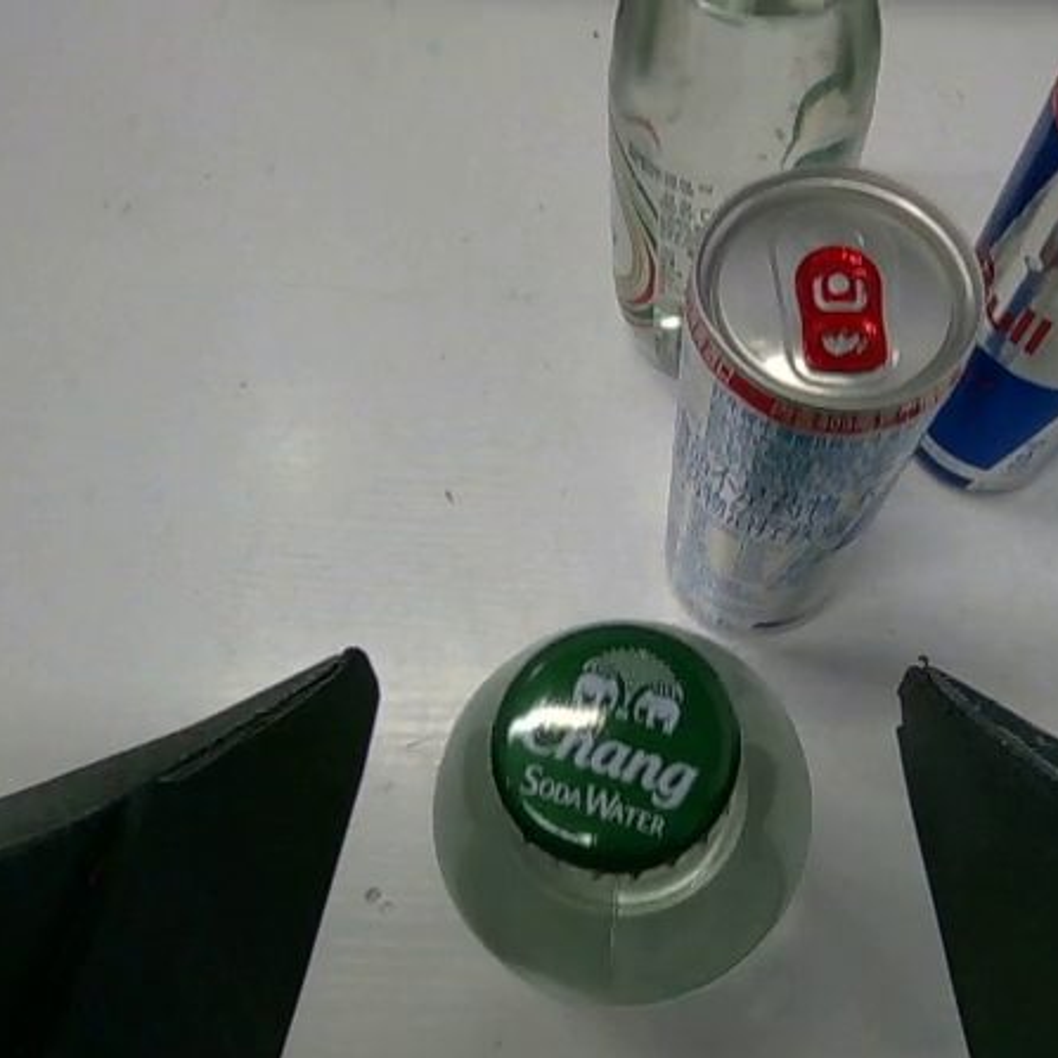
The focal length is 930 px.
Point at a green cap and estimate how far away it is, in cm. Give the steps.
Location: (616, 732)
Edges: (491, 749), (739, 749)
Size in the image = 739 − 491 = 248 px
Real size ≈ 2.6 cm
Distance from the camera = focal length × real size ÷ size in the image = 930 × 2.6 ÷ 248 = 9.8 cm
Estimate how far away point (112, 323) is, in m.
0.308
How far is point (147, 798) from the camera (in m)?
0.088
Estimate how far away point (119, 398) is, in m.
0.298
